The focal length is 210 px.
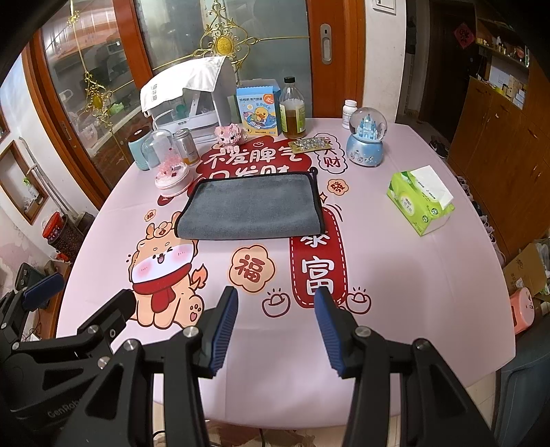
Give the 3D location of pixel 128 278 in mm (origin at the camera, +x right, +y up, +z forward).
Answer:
(-324, -92, 372)

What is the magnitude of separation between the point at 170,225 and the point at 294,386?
418mm

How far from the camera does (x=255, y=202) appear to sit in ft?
1.460

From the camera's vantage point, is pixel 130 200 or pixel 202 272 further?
pixel 130 200

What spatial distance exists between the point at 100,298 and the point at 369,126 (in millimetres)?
768

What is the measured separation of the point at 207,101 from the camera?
21.41 inches

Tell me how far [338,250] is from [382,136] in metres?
0.324

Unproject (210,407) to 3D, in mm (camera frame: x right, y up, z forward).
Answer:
(-98, -258, 227)

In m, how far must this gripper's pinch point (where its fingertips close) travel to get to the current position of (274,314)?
0.202

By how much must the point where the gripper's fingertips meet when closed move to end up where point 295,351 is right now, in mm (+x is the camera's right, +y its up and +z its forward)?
(27, -132, 146)

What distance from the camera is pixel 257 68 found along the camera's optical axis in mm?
600

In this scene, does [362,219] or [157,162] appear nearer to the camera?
[362,219]

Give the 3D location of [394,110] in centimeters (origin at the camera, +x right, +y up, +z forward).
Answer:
(48.0, 51.0, 63.9)

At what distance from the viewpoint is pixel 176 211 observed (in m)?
0.472

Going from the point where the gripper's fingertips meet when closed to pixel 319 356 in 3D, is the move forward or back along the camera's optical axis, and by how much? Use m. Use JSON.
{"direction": "forward", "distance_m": 0.138}

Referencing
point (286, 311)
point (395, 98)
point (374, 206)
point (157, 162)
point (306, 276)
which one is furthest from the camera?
point (395, 98)

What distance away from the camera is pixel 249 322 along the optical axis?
30.9cm

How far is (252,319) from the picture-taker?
31.0 cm

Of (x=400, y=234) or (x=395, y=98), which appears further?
(x=395, y=98)

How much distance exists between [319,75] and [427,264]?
69.7 centimetres

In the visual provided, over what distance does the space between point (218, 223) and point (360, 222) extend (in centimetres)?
28.3

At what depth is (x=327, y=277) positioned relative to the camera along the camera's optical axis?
1.114 feet

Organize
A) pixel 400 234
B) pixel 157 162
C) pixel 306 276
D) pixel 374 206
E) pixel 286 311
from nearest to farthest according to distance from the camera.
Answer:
pixel 286 311
pixel 306 276
pixel 400 234
pixel 374 206
pixel 157 162

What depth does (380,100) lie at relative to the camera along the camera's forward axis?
2.025ft

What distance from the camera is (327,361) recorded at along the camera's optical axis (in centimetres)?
26.0

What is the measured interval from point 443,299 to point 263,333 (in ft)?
1.073

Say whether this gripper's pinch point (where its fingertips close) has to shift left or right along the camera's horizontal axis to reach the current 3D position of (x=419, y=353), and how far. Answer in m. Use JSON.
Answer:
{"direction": "right", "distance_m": 0.056}
